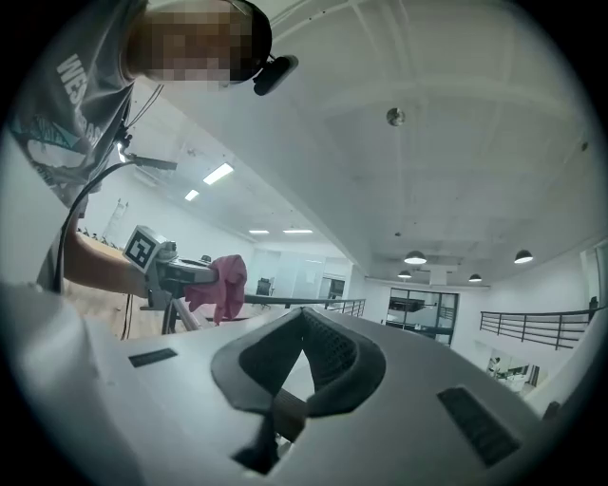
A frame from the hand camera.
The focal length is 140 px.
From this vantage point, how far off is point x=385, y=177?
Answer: 2.67m
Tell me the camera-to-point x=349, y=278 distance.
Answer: 4.57m
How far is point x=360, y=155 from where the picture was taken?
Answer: 2.34m
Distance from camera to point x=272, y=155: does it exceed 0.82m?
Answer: yes
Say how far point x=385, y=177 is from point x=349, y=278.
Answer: 3.22m
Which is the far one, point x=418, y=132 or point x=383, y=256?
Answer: point x=383, y=256
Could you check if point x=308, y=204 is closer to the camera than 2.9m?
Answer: yes
